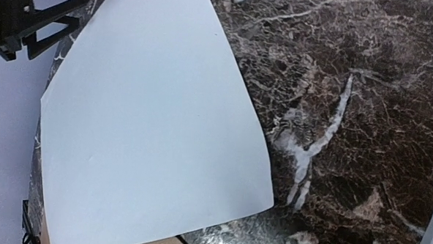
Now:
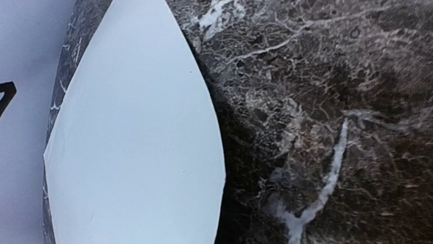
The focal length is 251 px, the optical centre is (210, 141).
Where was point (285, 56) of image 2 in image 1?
[306, 22]
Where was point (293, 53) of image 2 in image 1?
[313, 21]
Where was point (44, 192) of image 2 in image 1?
[37, 142]
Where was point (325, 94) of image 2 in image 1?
[337, 54]
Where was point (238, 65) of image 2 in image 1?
[264, 25]
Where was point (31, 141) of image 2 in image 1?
[30, 90]
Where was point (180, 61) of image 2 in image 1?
[209, 17]
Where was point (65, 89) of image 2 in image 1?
[74, 40]
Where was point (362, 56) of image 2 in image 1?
[368, 30]
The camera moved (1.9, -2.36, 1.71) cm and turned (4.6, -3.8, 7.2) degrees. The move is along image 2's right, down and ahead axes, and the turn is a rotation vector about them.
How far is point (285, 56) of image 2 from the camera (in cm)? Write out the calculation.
Same point in image 1: (306, 22)
Lens distortion: too large to triangulate
Depth by eye ≈ 10.3 cm
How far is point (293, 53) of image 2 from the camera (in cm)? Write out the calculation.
Same point in image 1: (313, 21)
Lens distortion: too large to triangulate
Depth by eye ≈ 10.0 cm
